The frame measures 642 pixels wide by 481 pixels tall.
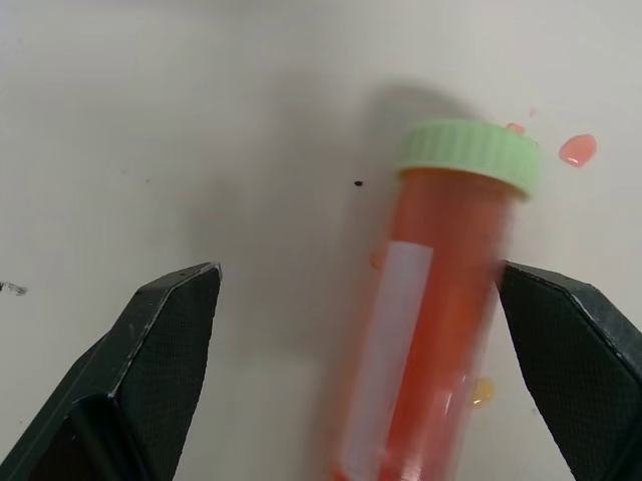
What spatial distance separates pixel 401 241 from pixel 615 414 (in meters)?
0.053

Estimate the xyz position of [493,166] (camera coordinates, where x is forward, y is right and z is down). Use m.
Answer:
(0.092, 0.040, -0.018)

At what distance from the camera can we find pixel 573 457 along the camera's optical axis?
0.070m

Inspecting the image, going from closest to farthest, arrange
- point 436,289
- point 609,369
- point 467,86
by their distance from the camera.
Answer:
point 609,369 → point 436,289 → point 467,86

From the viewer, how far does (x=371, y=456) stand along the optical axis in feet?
0.310

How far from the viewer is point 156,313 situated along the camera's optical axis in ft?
0.224

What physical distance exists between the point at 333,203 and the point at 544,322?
0.063 metres

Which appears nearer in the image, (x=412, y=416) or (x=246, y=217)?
(x=412, y=416)

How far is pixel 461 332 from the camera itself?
0.307 feet

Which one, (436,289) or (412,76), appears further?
(412,76)

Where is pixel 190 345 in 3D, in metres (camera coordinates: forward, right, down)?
(0.081, -0.026, 0.021)

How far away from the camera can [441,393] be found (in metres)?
0.093

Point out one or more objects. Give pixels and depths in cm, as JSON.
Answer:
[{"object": "red test tube", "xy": [426, 321], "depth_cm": 9.3}]

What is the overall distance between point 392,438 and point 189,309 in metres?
0.056

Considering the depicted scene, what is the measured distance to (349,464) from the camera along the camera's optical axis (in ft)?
0.318

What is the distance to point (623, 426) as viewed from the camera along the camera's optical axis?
0.198ft

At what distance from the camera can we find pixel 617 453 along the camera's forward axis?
0.199 feet
